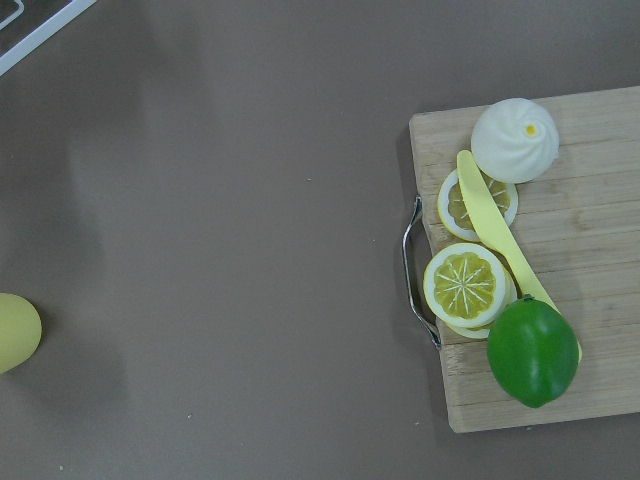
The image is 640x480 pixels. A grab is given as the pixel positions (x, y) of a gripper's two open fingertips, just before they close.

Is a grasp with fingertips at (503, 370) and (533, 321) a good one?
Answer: No

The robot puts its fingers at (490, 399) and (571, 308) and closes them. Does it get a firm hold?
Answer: Yes

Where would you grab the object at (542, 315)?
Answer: [[499, 408], [549, 290]]

